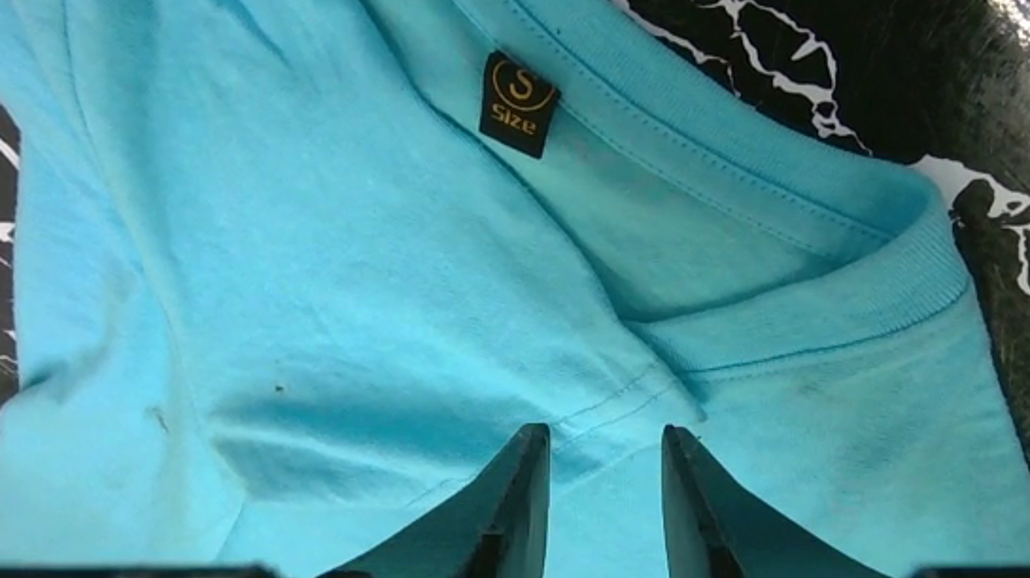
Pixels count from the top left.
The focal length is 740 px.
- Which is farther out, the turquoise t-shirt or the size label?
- the turquoise t-shirt
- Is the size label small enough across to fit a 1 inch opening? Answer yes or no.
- yes
